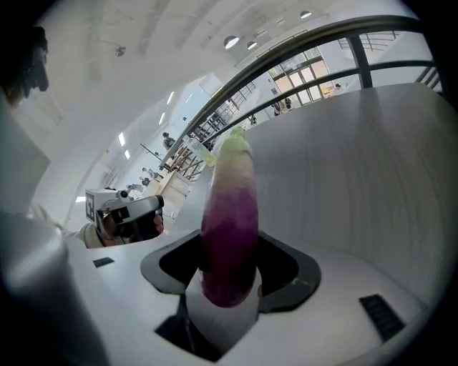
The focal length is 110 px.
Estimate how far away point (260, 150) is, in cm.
38.1
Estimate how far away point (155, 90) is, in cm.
214.3
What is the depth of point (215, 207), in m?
0.073
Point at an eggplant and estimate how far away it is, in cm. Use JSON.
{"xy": [230, 221], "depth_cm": 6.9}
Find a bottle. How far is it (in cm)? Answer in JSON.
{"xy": [193, 144], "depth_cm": 50.6}
